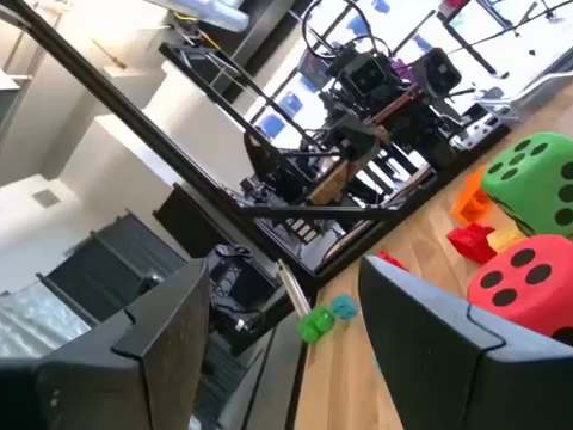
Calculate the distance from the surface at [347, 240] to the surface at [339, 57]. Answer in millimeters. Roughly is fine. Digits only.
381

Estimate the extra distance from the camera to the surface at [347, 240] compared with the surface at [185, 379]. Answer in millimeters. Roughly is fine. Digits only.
763

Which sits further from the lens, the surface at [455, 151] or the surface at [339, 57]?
surface at [455, 151]

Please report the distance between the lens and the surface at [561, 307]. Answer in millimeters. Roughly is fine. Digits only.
244

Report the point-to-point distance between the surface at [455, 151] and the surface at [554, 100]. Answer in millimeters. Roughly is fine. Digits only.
155

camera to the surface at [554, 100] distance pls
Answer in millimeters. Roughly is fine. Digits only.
623

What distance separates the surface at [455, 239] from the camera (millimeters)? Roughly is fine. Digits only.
483

